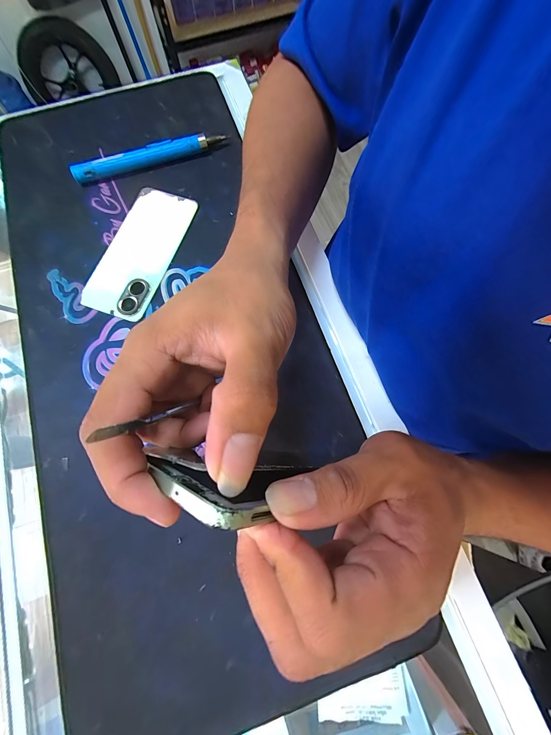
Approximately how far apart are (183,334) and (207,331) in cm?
1.1

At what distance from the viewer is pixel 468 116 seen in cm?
14.2

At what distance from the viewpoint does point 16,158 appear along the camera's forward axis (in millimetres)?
350

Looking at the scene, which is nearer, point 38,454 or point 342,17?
point 342,17

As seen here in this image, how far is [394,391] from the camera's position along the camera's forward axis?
26.1 centimetres

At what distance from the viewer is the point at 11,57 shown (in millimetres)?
1473

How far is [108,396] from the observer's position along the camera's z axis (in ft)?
0.384

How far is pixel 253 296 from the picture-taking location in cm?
13.4

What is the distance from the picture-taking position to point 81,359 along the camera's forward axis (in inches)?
11.42

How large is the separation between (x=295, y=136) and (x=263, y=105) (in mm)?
45

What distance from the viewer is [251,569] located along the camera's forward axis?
0.374 feet

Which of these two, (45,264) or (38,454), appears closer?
(38,454)

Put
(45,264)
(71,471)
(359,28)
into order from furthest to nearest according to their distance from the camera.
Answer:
(45,264)
(71,471)
(359,28)

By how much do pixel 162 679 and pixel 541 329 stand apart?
348 mm

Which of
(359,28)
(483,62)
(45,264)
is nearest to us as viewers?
(483,62)

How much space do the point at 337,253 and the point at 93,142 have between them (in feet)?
1.180

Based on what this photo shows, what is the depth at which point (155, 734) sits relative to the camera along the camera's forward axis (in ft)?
0.693

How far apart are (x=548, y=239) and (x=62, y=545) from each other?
0.387m

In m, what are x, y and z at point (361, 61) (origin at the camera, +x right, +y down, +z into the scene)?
(0.063, -0.222, 0.208)

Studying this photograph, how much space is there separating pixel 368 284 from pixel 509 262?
0.322 feet

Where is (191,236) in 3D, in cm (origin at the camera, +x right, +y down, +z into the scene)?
(-9.7, -15.1, 33.0)

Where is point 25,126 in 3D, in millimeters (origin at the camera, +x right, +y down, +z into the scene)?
(-333, -320, 381)

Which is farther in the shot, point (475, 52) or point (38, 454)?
point (38, 454)
